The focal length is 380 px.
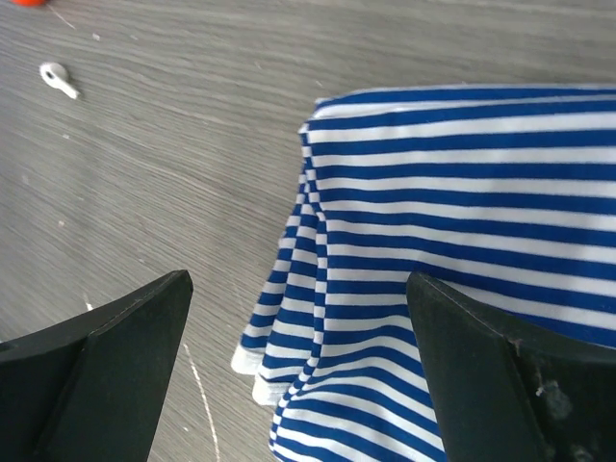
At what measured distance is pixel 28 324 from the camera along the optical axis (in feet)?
1.081

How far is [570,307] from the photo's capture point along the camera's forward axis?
0.112 meters

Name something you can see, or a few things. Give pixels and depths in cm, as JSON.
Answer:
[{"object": "striped cloth", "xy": [433, 241], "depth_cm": 12.9}]

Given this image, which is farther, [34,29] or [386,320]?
[34,29]

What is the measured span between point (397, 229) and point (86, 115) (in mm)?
227

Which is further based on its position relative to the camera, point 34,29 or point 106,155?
point 34,29

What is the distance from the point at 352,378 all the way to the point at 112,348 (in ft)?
0.309

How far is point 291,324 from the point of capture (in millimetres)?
152

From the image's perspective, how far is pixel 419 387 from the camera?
141 mm

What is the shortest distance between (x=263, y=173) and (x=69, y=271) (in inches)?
7.67

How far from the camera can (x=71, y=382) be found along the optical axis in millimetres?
75

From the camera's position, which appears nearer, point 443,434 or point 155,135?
point 443,434

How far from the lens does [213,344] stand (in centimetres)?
22.0

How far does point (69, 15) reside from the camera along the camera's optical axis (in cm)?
24.5

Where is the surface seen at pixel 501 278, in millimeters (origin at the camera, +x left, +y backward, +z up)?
(-63, -120, -14)

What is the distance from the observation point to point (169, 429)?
25.1cm

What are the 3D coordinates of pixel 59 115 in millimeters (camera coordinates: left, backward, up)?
(173, -266, 85)

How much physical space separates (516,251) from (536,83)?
6.0 cm
